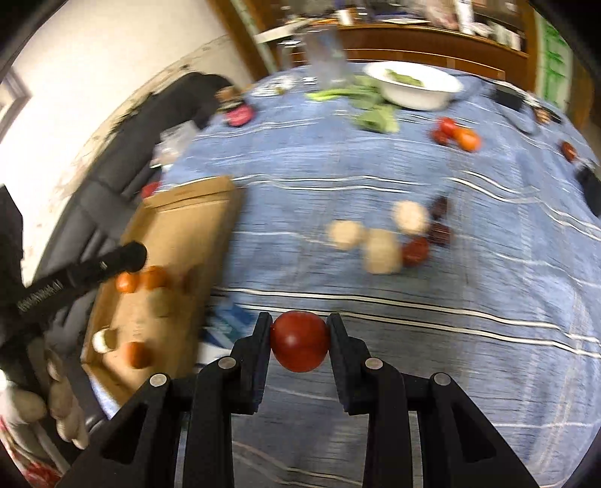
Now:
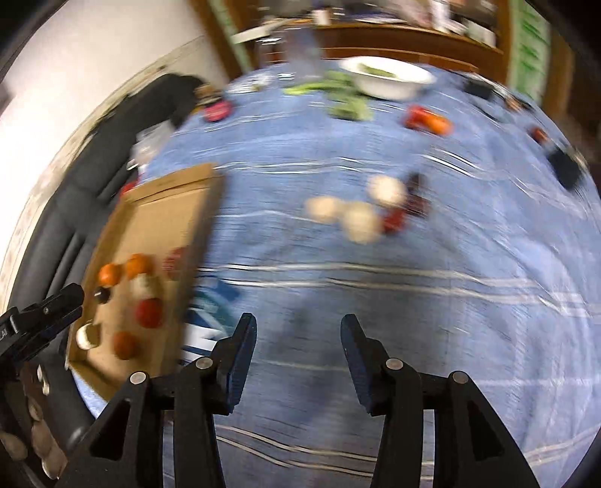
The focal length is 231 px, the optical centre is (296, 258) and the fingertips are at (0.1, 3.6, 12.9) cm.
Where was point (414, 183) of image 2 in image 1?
[439, 209]
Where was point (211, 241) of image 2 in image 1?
[227, 259]
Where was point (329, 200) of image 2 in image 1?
[349, 223]
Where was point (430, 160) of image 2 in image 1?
[456, 181]
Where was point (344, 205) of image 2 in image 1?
[365, 230]
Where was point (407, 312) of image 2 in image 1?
[420, 350]
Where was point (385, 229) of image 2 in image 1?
[406, 260]
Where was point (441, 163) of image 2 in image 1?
[467, 184]
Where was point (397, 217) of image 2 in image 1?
[419, 246]
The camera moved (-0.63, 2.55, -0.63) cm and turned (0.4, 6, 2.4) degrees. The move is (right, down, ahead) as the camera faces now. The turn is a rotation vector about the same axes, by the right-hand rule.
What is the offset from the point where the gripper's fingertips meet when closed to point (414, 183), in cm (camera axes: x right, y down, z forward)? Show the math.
In image 1: (439, 209)
Lens distortion: too large to triangulate
Estimated depth ≈ 20.1 cm
Right of the camera ≈ 11.8 cm
Down from the camera ≈ -7.5 cm
From the fingertips = (right, down, depth) - fingertips = (11.8, -7.5, 20.1) - (0.1, 3.6, 12.9) = (11.7, -11.1, 7.2) cm
If I closed now, would that point be between the fingertips? no
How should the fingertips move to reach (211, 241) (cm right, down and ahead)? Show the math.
In image 1: (227, 259)
Lens distortion: small
With the camera's turn undone = (227, 259) rotated by (-0.4, -6, -2.4) degrees = (200, 264)
Disparity in y = 264 - 241 = 23 px
Pixels from centre = 264 - 258 = 6 px
Depth = (focal length × move down - pixels from centre × move ahead) / disparity = (231 × 2.55 - 6 × (-0.63)) / 23 = (589.05 - (-3.78)) / 23 = 592.83 / 23 = 25.8 cm
Right of the camera ≈ -10.0 cm
Down from the camera ≈ -2.0 cm
From the fingertips = (right, down, depth) - fingertips = (-10.0, -2.0, 25.8) - (0.1, 3.6, 12.9) = (-10.1, -5.6, 12.9) cm
If I closed now, would that point be between the fingertips? no
